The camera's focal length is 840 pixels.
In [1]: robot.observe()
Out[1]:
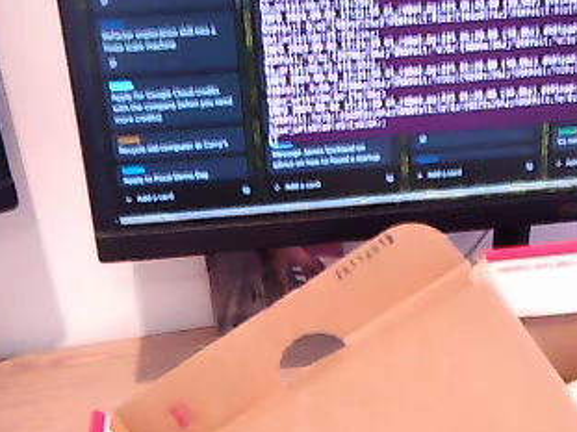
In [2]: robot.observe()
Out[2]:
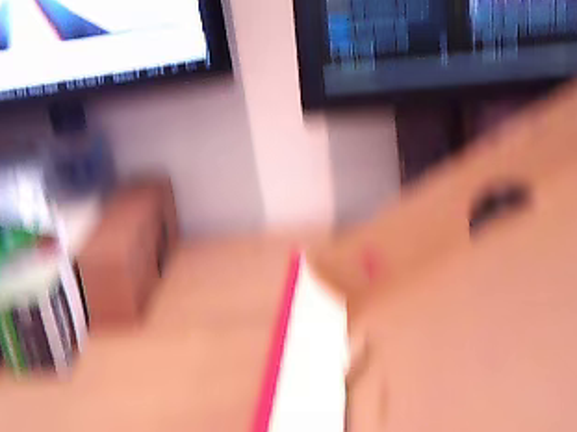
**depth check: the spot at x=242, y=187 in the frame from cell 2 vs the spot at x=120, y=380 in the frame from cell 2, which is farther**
the spot at x=242, y=187 in the frame from cell 2

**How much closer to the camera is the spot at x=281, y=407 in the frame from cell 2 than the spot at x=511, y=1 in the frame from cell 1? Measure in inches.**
4.5 inches

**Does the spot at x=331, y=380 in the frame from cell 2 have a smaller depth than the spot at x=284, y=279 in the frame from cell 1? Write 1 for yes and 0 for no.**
1

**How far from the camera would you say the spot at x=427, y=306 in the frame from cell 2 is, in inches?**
16.7 inches

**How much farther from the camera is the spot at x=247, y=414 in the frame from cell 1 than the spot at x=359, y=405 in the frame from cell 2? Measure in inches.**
3.0 inches

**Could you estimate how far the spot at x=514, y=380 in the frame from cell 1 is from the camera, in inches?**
13.4 inches

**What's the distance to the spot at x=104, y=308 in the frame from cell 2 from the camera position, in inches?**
20.3 inches

